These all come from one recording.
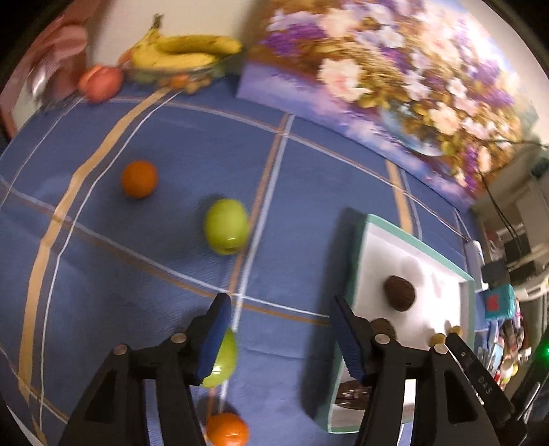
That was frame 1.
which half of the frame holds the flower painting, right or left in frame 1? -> right
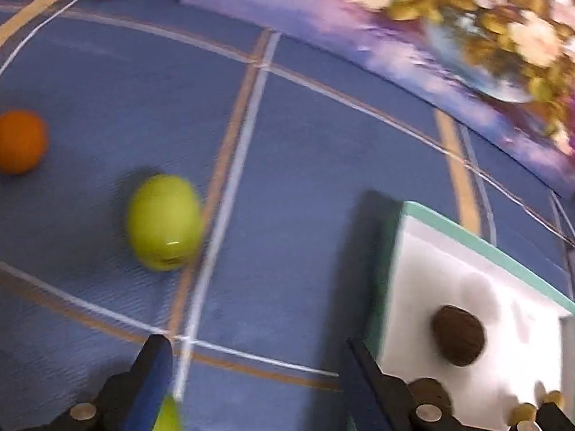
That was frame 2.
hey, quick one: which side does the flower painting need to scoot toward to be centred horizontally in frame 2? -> left
